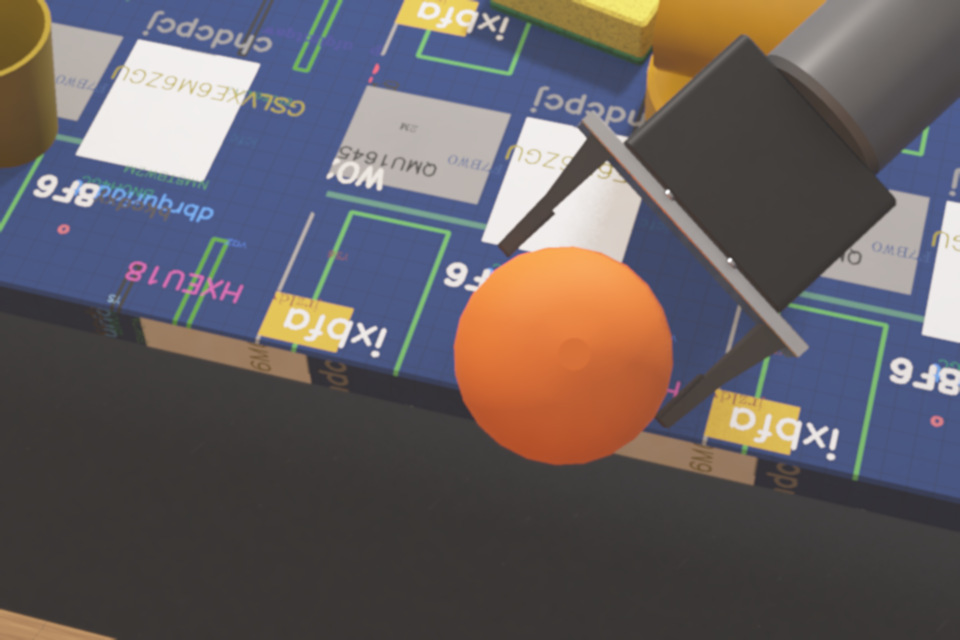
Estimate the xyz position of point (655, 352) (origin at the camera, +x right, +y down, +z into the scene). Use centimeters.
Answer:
(6.2, 1.2, 69.2)

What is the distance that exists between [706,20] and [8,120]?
0.386 metres

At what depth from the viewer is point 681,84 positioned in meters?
1.092

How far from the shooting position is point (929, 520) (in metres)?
0.987

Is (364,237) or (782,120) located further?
(364,237)

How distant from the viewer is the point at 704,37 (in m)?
1.021

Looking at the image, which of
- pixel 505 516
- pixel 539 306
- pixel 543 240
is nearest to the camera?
pixel 539 306

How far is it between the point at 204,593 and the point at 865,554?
59.8 centimetres

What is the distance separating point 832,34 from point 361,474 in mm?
1166

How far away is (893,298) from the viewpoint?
104.3 centimetres

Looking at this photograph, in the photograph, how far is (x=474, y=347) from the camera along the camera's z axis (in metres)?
0.692

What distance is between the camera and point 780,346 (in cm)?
71.7

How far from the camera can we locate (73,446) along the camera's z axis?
1846 millimetres

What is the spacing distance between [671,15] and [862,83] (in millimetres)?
330

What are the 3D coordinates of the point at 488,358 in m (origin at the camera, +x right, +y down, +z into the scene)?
(0.003, 0.014, 0.687)

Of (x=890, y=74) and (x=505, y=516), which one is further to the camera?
(x=505, y=516)

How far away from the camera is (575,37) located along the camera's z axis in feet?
3.800

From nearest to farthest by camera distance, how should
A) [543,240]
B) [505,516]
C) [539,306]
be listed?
[539,306]
[543,240]
[505,516]

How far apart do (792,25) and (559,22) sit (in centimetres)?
19.3

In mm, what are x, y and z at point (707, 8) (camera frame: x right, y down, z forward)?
(118, -162, 1012)

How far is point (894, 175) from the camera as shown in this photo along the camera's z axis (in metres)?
1.095

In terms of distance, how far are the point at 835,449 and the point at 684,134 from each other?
32.2 centimetres
